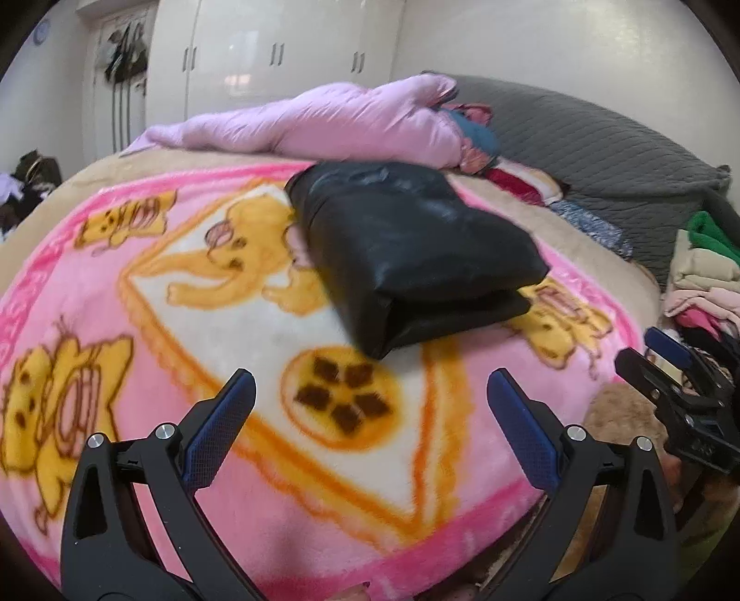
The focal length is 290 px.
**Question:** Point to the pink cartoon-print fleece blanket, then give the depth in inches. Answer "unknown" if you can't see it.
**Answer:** (139,370), 6.8 inches

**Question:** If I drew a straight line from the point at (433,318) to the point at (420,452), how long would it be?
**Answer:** ~4.6 inches.

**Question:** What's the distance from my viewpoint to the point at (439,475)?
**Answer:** ~6.2 inches.

